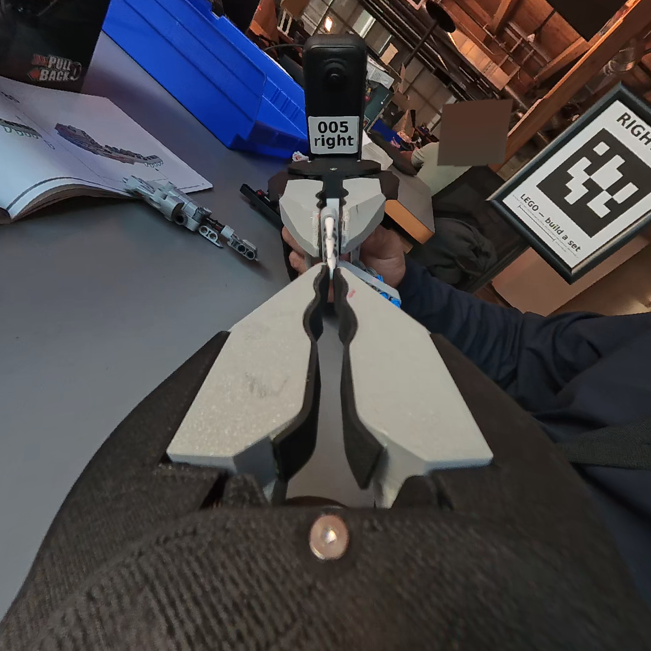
Quick check: how far is point 309,109 from point 549,422? In mm, please.

I get 323 mm.

Point 77,501 vs point 615,130, which is nearer the lens?

Point 77,501, it seems.

Is point 632,538 in excess of 90 mm from the lens? True or false?

True.

Please verify whether the lens is less than 30 mm from point 439,367. True or false?

False.

Give me the range from the camera to point 309,109. In mm, please.

Estimated at 244 mm.

Find the distance between point 150,357 and the camera. In mm, please.

It's about 171 mm away.

Does point 549,422 fall at a range of less than 590 mm from the camera? True or false?

True.

Can you estimate how far point 150,357 is from point 77,501? In mm, please.

About 120 mm apart.

